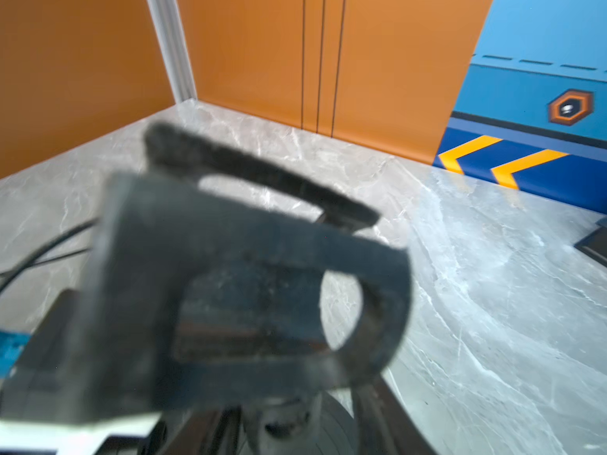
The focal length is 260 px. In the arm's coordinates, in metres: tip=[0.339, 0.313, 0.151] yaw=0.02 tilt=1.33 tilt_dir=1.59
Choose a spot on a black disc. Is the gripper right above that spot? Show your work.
Black disc: pixel (338, 437)
Where the gripper would land: (299, 454)
Offset right in the picture: about 0.027 m
Offset up in the picture: about 0.005 m
Picture right, in the arm's axes = (cos(yaw), sin(yaw)) = (cos(0.02), sin(0.02)) = (1.000, 0.020)
Picture up, in the arm's axes = (-sin(yaw), cos(yaw)) = (-0.020, 1.000)
Move = offset right * picture right + offset up * picture up = 0.027 * (1.000, 0.020) + 0.005 * (-0.020, 1.000) = (0.027, 0.006) m
Goal = tip + move = (0.339, 0.313) + (0.027, 0.006) = (0.366, 0.319) m
Distance to move = sqrt(0.027^2 + 0.006^2) = 0.028 m
Lined up (within 0.02 m)? 0.028 >= 0.02, so no
